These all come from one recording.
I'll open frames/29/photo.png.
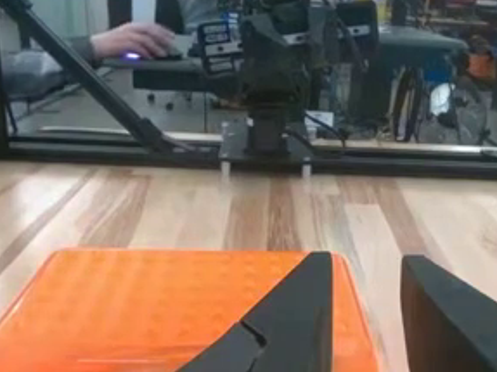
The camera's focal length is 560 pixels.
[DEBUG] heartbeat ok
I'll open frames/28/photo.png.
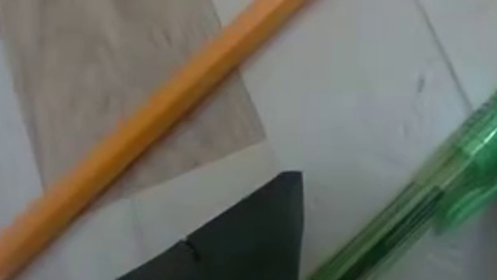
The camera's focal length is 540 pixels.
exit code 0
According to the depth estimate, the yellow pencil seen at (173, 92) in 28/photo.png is 0.112 m from the camera.
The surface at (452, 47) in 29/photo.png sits 1.214 m from the camera.
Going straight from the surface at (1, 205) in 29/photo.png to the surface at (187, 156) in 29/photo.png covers 0.234 m.
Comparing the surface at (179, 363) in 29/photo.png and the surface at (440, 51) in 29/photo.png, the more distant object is the surface at (440, 51) in 29/photo.png.
